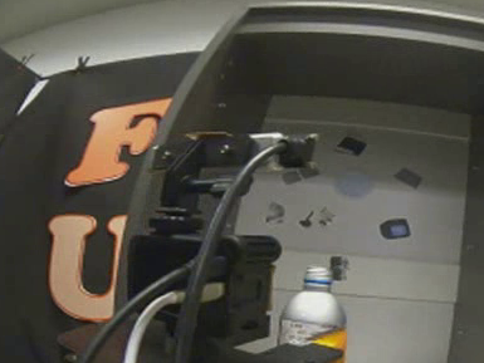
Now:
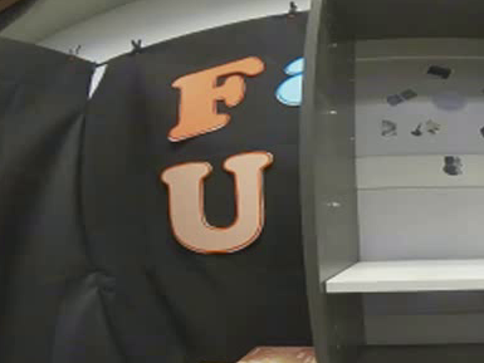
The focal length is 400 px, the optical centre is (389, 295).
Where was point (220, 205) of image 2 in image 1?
[97, 269]
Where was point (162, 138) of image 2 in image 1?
[60, 180]
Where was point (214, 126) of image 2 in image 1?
[110, 176]
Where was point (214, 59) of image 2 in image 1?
[139, 94]
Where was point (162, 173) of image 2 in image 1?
[50, 222]
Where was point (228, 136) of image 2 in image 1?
[119, 190]
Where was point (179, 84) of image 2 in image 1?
[96, 118]
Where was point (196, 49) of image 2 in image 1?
[129, 79]
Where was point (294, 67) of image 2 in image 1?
hidden
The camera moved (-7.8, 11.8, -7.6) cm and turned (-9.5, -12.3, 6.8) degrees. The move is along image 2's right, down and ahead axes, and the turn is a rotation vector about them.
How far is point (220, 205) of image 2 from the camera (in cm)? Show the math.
In image 1: (97, 269)
Lens distortion: too large to triangulate
Estimated depth ≈ 89.0 cm
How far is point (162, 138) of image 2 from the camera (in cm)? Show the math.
In image 1: (60, 180)
Lens distortion: too large to triangulate
Estimated depth ≈ 88.0 cm
